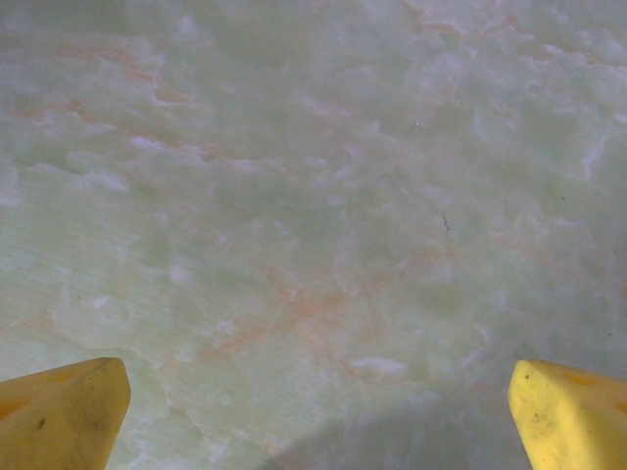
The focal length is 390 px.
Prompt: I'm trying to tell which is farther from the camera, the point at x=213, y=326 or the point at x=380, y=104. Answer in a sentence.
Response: Looking at the point at x=213, y=326 and the point at x=380, y=104, the one further back is the point at x=380, y=104.

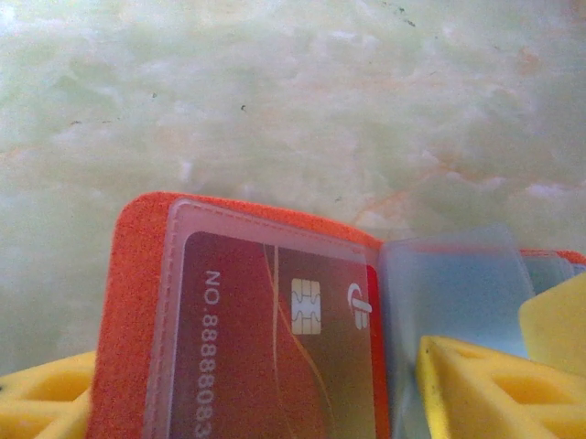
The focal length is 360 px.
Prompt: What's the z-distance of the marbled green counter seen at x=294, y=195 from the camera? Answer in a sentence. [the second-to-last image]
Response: The image puts the marbled green counter seen at x=294, y=195 at a depth of 0.202 meters.

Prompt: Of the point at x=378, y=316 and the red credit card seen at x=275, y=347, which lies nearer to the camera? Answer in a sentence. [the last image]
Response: Of the point at x=378, y=316 and the red credit card seen at x=275, y=347, the lower depth value goes to the red credit card seen at x=275, y=347.

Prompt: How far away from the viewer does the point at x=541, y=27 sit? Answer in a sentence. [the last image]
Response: The camera is separated from the point at x=541, y=27 by 0.153 meters.

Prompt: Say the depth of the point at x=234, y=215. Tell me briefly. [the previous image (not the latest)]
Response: The depth of the point at x=234, y=215 is 0.192 meters.

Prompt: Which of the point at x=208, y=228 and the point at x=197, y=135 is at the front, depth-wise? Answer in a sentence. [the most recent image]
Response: Looking at the point at x=208, y=228 and the point at x=197, y=135, the camera sits closer to the point at x=208, y=228.

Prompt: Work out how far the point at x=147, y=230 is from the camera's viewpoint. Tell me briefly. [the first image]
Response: The depth of the point at x=147, y=230 is 0.181 meters.

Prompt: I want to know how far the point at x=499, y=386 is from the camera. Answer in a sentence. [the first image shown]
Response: The range from the camera to the point at x=499, y=386 is 0.209 meters.

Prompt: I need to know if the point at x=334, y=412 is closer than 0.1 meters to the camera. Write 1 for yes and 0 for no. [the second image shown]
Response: 1

